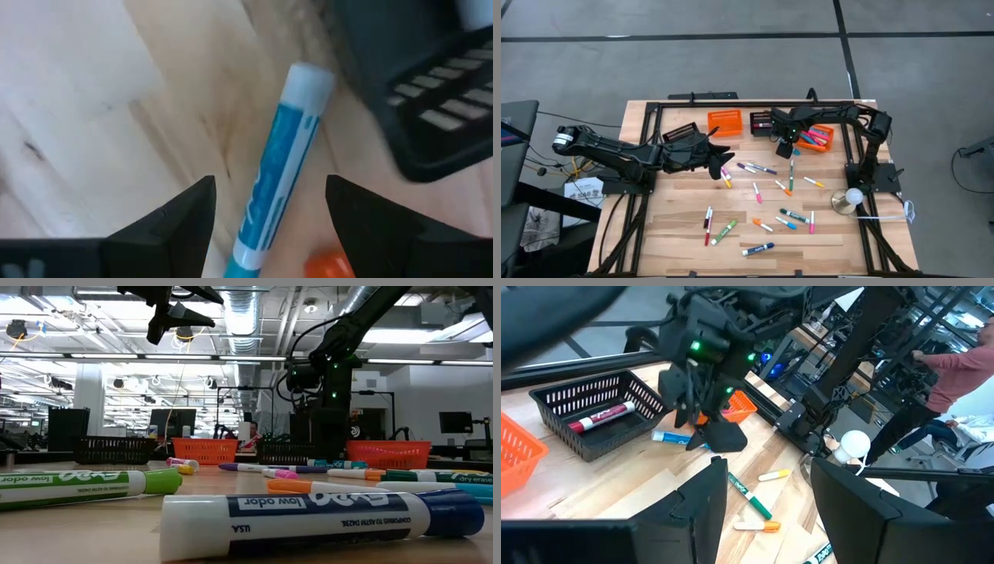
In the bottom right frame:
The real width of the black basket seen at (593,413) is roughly 0.149 meters.
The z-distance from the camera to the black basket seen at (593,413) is 0.393 meters.
